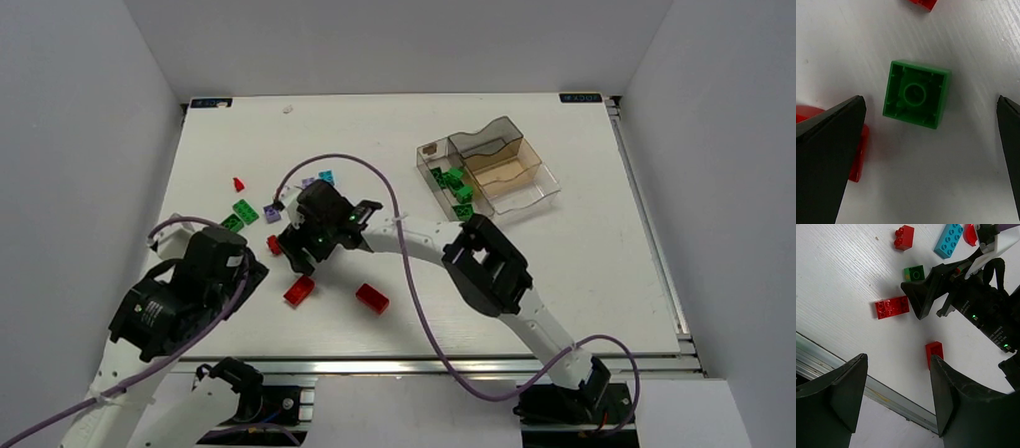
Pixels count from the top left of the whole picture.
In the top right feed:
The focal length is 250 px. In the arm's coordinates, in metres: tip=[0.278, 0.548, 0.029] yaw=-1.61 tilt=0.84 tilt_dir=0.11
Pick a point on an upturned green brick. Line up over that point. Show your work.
Upturned green brick: at (916, 92)
Spot straight below the gripper: (930, 103)
Offset right in the picture ≈ -0.007 m
Offset up in the picture ≈ 0.007 m
Picture right, in the arm's axes = (cos(yaw), sin(yaw)) = (cos(-1.61), sin(-1.61)) = (-0.039, -0.999)
Picture up, in the arm's axes = (-sin(yaw), cos(yaw)) = (0.999, -0.039)
Move = offset right × picture right + offset up × picture up = -0.007 × (-0.039, -0.999) + 0.007 × (0.999, -0.039) = (0.007, 0.007) m
New position = tip + move = (0.278, 0.548) + (0.007, 0.007) = (0.285, 0.555) m
Distance to move = √(0.007² + 0.007²) = 0.010 m
Lined up already (within 0.02 m)? 0.010 < 0.02, so yes
